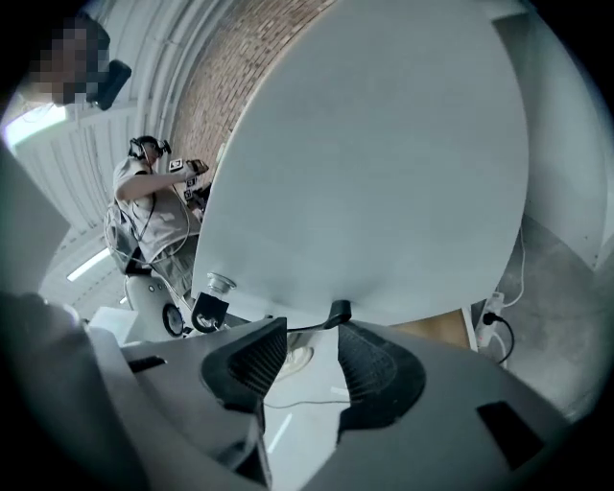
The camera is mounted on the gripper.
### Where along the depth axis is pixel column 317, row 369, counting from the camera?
approximately 54 cm

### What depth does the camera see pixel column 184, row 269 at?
approximately 46 cm

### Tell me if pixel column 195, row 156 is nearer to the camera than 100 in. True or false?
true

